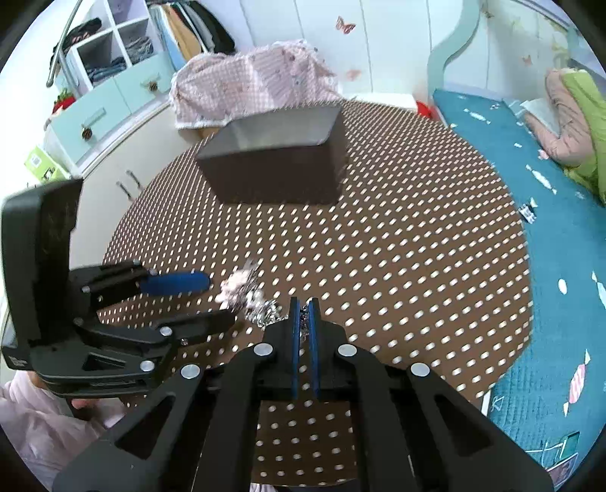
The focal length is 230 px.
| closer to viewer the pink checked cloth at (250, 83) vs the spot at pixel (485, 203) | spot at pixel (485, 203) |
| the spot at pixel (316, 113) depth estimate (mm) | 213 |
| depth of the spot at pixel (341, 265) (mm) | 178 |
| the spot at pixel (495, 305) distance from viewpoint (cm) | 12 |
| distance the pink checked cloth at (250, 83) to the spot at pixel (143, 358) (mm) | 982 |
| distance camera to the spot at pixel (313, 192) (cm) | 21 |
